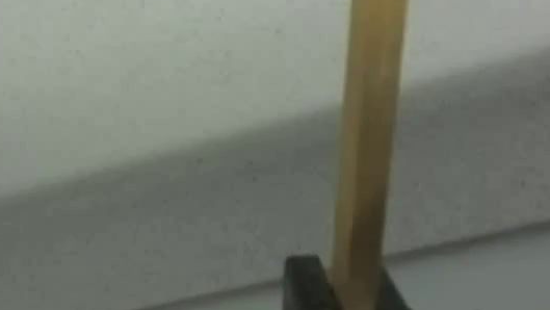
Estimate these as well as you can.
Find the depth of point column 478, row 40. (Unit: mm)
470 millimeters
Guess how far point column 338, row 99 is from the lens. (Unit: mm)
506 millimeters
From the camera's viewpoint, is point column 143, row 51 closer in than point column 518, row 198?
Yes
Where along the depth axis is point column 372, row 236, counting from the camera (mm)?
149 millimeters
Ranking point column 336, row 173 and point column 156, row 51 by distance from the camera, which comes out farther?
Point column 336, row 173
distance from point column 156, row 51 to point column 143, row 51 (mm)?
7 millimeters
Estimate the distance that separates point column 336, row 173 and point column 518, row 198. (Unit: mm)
115 millimeters
